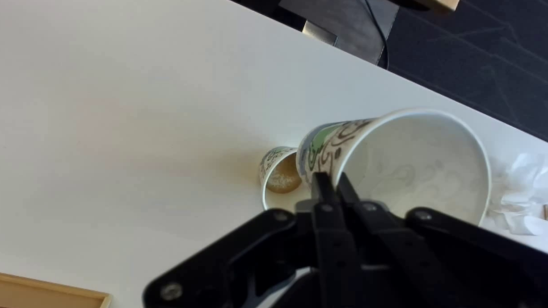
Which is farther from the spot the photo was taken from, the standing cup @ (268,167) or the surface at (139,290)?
the surface at (139,290)
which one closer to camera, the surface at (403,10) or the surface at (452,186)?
the surface at (452,186)
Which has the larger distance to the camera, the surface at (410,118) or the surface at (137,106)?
the surface at (137,106)
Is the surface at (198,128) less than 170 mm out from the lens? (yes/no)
no
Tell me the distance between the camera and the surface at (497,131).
approx. 478 mm
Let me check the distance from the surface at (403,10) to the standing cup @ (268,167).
approx. 1289 mm
